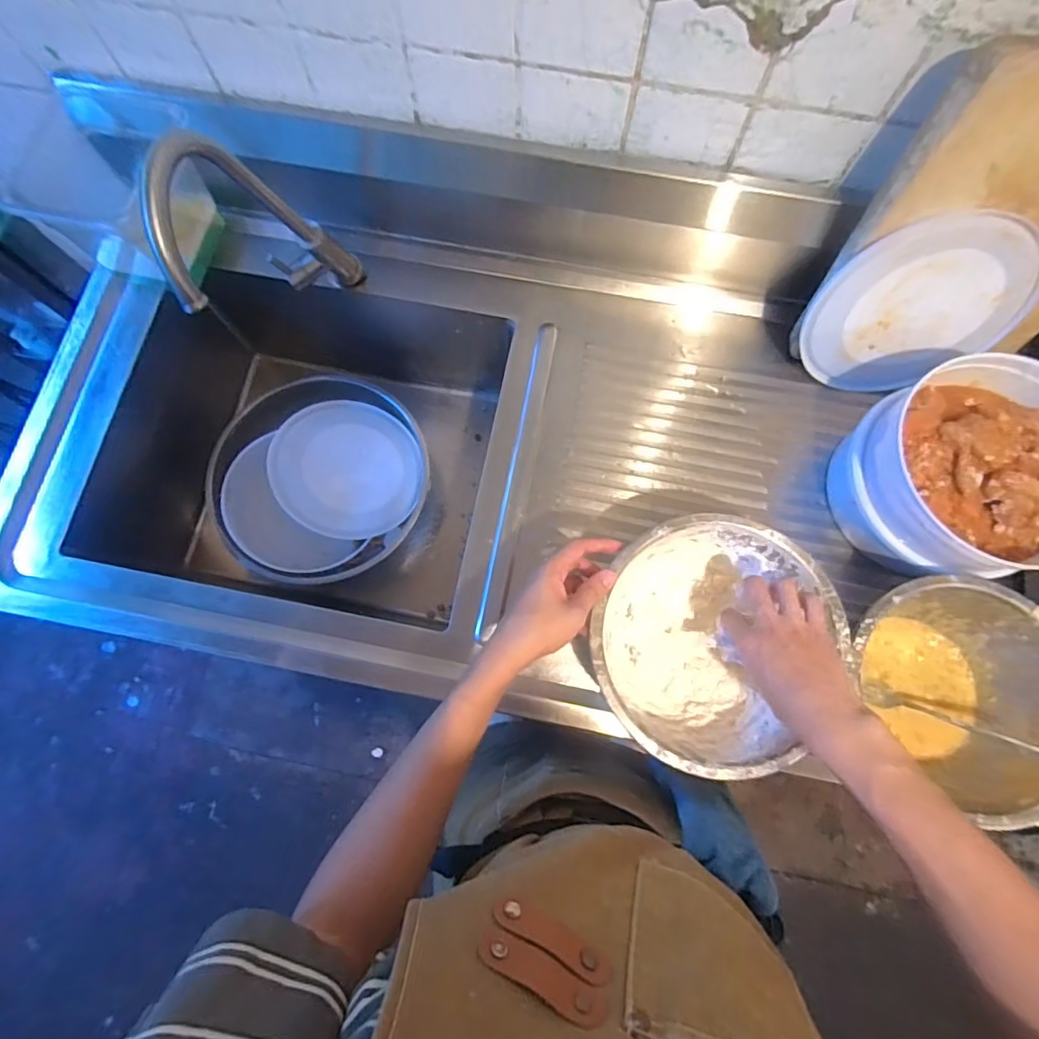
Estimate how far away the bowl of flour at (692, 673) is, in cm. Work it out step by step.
Opposite edges: (719, 514), (719, 782)
Real size: about 27.1 cm
Apparent size = 782 - 514 = 268 px
Focal length: about 520 px
Distance from the camera = focal length * real size / apparent size = 520 * 27.1 / 268 = 52.6 cm
